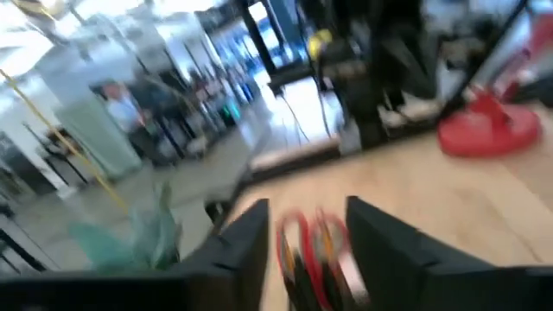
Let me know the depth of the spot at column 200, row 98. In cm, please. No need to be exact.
Around 436 centimeters
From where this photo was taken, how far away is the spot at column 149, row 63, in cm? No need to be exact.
Around 454 centimeters
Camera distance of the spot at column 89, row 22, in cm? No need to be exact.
Around 432 centimeters
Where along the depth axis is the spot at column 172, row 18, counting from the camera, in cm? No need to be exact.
Around 454 centimeters
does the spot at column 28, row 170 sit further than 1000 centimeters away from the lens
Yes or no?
No
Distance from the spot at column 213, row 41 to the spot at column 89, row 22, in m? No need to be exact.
Around 1.92 meters
